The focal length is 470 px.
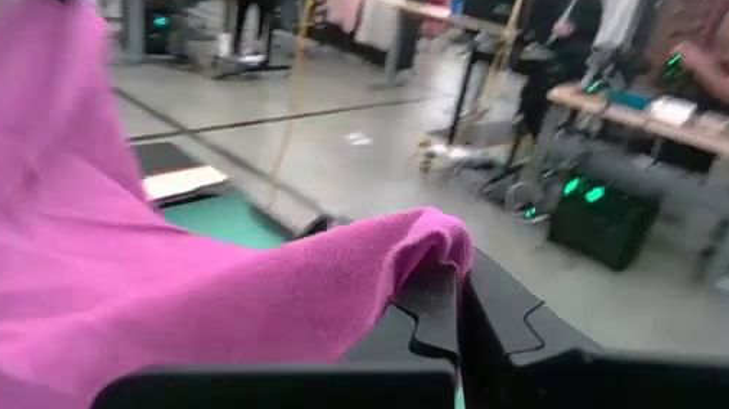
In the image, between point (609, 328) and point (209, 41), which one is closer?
point (609, 328)

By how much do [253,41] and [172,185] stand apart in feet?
14.501

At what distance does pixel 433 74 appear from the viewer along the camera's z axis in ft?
18.517

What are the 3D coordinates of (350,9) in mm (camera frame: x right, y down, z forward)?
(-147, -2151, 5129)

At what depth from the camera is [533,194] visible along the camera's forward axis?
9.853 feet

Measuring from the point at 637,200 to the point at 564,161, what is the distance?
56.8 centimetres

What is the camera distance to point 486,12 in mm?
2859

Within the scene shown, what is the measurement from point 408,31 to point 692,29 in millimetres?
3006

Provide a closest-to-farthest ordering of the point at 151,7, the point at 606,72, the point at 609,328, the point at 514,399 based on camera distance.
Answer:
the point at 514,399 < the point at 609,328 < the point at 606,72 < the point at 151,7

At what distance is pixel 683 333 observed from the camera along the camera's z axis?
2.057 meters

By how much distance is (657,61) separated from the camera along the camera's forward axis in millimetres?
2770

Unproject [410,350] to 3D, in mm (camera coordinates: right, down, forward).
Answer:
(6, 19, 62)

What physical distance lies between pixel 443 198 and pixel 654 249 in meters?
1.346

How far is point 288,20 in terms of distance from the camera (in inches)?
198.62

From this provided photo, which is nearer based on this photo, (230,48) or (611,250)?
(611,250)

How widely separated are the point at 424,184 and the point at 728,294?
185.2cm

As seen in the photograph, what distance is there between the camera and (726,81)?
2.177 metres

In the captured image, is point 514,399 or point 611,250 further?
point 611,250

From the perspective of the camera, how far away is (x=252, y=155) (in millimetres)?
3186

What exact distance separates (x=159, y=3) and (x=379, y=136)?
2.507 m

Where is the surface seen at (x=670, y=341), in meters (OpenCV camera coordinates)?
(1.355, 0.611, 1.993)

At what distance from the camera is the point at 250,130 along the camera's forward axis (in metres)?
3.574

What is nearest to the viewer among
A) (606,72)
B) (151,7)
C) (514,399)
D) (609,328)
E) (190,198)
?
(514,399)
